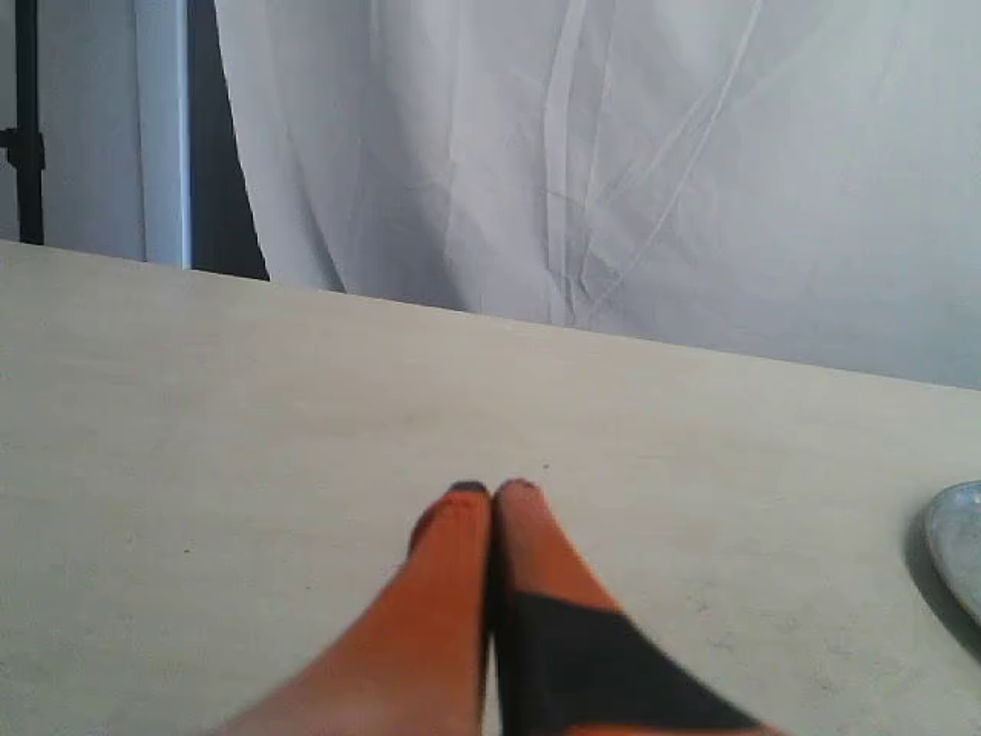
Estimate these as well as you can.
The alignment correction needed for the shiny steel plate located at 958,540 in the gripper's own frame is 0.267 m to the right and 0.192 m down.
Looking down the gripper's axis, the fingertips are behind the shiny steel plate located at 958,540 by 0.265 m.
